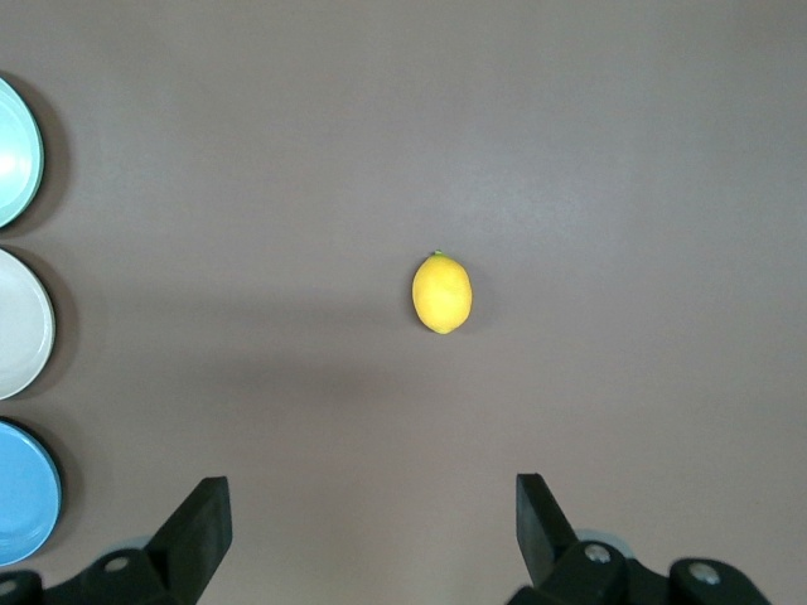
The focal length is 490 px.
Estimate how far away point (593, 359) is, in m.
0.576
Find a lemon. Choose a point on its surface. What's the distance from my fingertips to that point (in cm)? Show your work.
Where the fingertips would meet: pixel (374, 482), depth ≈ 16.4 cm
Lemon: pixel (440, 294), depth ≈ 51.5 cm
Ahead = object depth - fingertip depth = 51.5 - 16.4 = 35.1 cm
Right of the fingertips ≈ 4.7 cm
Down from the fingertips ≈ -7.0 cm
Total distance = √(ahead² + right² + down²) = √(35.1² + 4.7² + (-7.0)²) = 36.1 cm
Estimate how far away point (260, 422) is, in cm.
60.7
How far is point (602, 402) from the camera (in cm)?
58.3
